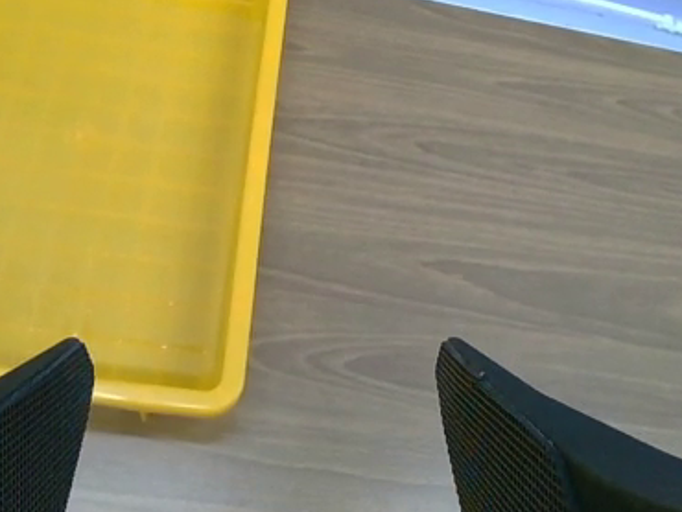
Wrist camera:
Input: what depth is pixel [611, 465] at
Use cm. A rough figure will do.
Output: Approximately 9 centimeters
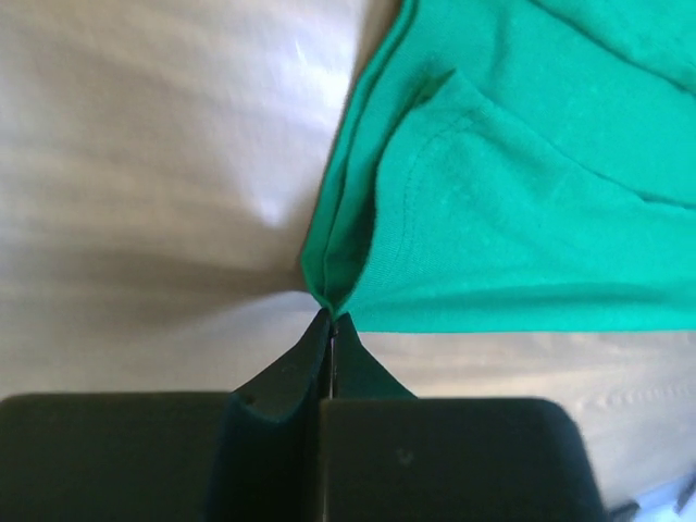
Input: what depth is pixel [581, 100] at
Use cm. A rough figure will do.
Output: Approximately 19 centimeters
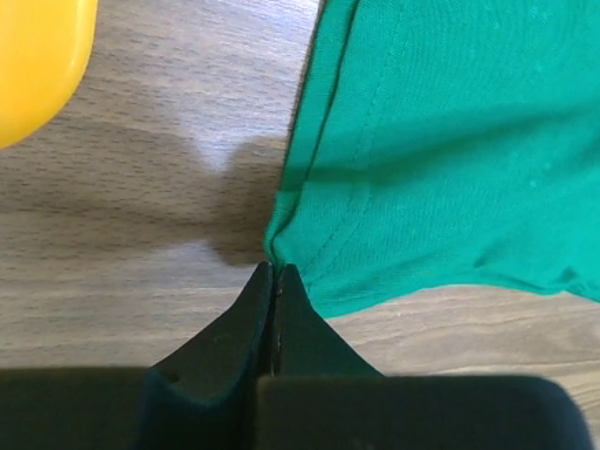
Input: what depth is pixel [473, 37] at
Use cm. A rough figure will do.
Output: Approximately 17 centimeters
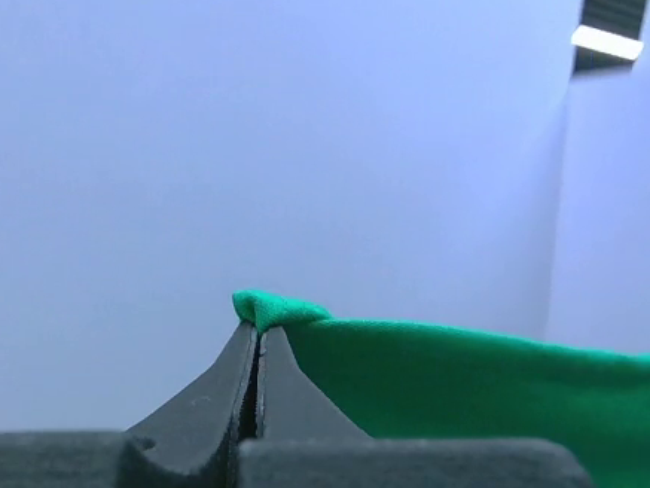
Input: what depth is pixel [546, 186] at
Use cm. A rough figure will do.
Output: Approximately 98 centimeters
